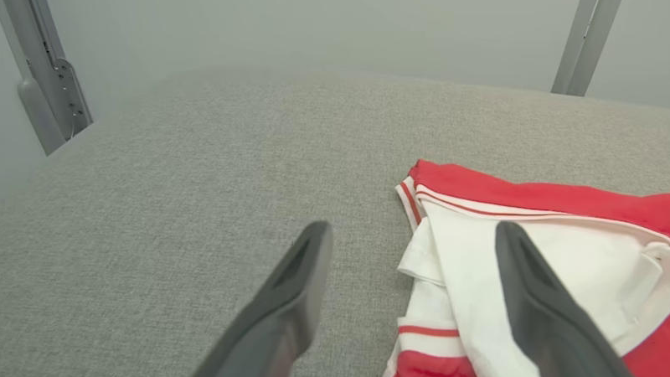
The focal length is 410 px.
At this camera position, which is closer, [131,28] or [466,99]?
[466,99]

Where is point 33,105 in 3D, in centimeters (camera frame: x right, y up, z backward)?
(-52.1, 14.4, -78.4)

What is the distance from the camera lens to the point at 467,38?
2.447 ft

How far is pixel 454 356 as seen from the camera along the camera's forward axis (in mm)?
179

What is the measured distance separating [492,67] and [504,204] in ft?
1.96

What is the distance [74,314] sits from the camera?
0.22 m

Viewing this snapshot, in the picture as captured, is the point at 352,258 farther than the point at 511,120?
No

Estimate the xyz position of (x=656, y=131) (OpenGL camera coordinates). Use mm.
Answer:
(333, 62, -378)

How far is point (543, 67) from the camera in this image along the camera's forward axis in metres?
0.75

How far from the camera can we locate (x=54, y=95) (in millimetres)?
859

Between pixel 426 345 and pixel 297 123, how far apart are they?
24.6 centimetres

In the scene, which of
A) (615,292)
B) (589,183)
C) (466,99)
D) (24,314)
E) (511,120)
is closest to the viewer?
(615,292)

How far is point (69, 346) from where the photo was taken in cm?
20.9

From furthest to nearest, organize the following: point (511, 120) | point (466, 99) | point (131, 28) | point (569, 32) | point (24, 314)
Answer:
point (131, 28) → point (569, 32) → point (466, 99) → point (511, 120) → point (24, 314)

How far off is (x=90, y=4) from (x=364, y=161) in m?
0.75

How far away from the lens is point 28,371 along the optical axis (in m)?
0.20

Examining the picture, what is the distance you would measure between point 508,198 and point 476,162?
0.06 meters

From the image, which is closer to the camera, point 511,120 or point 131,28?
point 511,120

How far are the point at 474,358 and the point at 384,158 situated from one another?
0.18 metres

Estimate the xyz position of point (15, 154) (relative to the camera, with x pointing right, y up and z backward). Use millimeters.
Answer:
(-530, 55, -752)

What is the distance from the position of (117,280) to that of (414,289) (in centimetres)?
16.2

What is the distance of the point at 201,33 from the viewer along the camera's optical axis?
0.82 meters

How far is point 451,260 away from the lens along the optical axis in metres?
0.21
